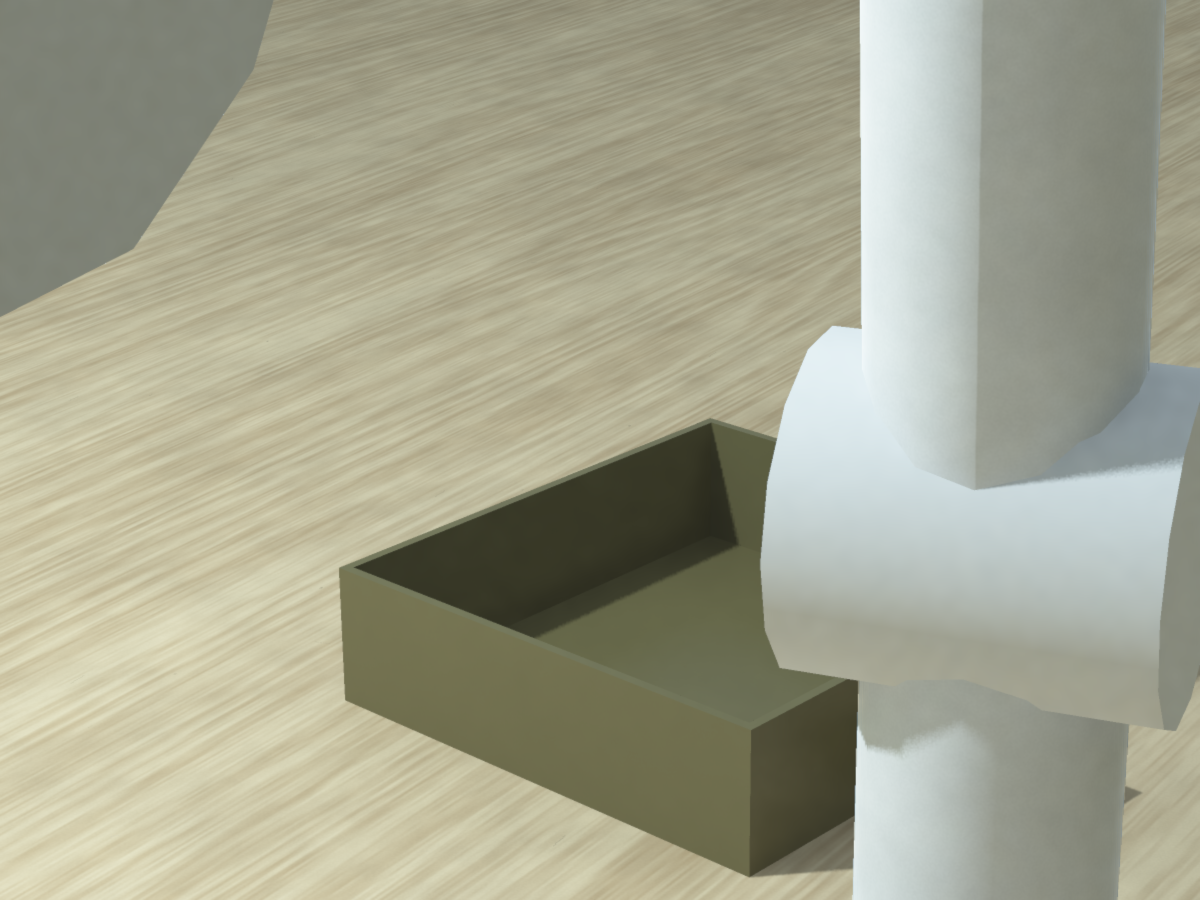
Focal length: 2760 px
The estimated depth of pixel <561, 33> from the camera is 2.3m.
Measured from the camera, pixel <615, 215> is 1.8m away.
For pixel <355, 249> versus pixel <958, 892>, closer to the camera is pixel <958, 892>.
